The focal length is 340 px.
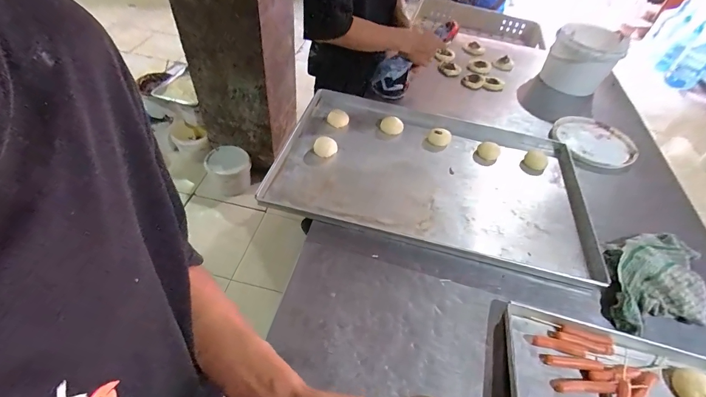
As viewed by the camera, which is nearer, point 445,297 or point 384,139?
point 445,297

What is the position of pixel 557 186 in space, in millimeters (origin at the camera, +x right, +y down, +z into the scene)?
(527, -32, 870)

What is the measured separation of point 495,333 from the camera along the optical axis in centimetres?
59.2

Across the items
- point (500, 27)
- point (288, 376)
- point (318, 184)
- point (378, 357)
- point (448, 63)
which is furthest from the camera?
point (500, 27)

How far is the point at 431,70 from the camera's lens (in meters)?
1.184

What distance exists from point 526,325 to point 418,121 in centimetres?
59.0

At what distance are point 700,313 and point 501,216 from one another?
0.381m

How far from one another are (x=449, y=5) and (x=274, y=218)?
1548 millimetres

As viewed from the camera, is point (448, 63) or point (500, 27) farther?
point (500, 27)

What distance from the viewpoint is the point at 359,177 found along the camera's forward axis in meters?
0.826

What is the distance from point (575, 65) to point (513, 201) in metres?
0.627

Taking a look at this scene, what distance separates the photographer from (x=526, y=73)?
4.133ft

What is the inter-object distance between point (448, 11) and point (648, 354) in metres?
1.847

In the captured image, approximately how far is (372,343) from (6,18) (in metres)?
0.552

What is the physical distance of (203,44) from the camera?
1.465 metres

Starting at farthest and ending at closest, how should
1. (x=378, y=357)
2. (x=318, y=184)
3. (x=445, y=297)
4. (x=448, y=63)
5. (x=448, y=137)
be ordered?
(x=448, y=63) > (x=448, y=137) > (x=318, y=184) > (x=445, y=297) > (x=378, y=357)

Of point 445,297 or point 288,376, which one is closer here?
point 288,376

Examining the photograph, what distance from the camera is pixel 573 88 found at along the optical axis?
3.972 ft

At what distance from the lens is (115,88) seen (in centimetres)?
20.6

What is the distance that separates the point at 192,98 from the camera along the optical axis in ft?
5.766

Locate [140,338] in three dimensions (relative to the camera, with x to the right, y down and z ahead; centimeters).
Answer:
(-14.1, 9.3, 22.4)

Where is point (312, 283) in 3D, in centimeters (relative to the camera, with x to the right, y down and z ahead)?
(-7.3, 15.4, 60.8)

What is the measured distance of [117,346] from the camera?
20.4cm
